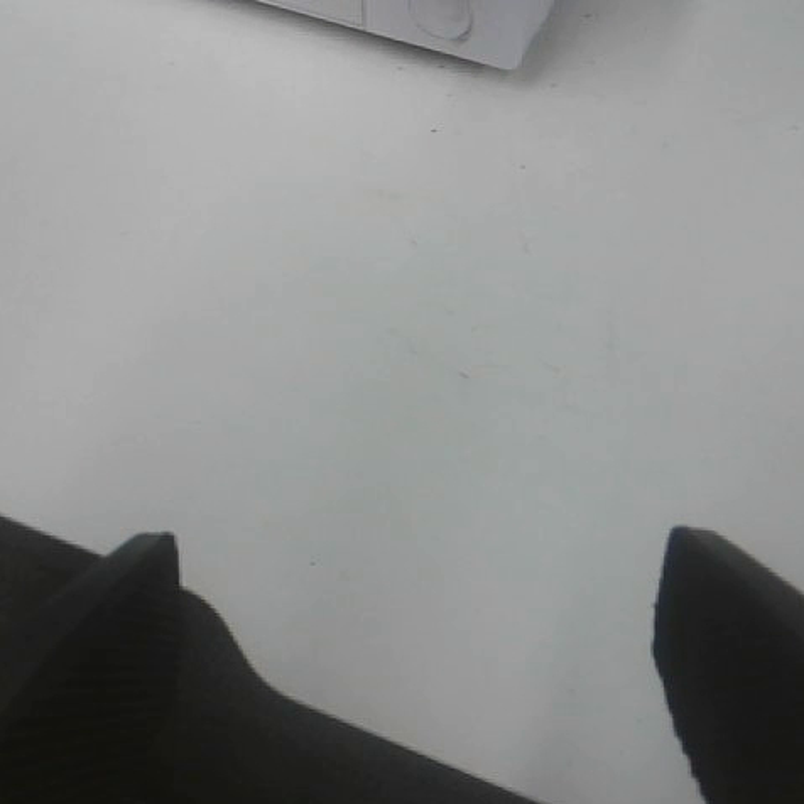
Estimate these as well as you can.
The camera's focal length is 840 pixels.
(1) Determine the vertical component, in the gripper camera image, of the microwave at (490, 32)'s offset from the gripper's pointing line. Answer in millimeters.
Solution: 80 millimetres up in the wrist view.
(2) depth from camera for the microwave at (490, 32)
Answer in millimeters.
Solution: It's 455 millimetres away.
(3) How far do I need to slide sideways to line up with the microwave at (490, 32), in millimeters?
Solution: Best guess: 47 millimetres to the right.
